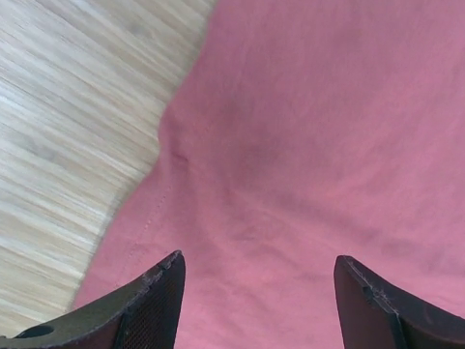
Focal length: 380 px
Looking through the camera, the red cloth near <389, 125> is about 20.2 cm away.
In this image, the red cloth near <389, 125> sits on the gripper's right.
